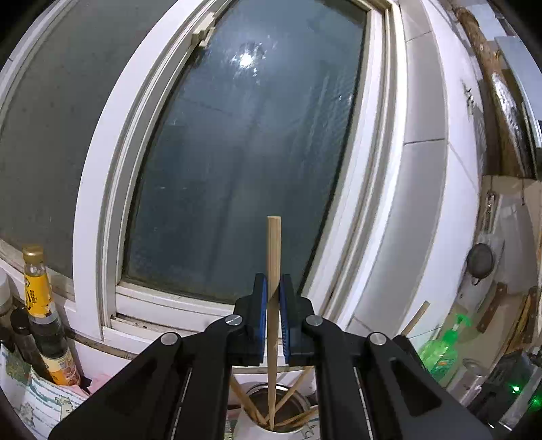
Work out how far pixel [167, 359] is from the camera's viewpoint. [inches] Around 2.1 inches.
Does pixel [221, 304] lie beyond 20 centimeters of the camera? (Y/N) Y
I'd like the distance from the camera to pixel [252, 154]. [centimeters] That's 31.3 centimeters.
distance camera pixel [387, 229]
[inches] Approximately 12.5 inches.
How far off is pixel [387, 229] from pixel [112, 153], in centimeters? That's roughly 40.8 centimeters.
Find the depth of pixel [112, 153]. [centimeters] It's 16.6 centimeters away.
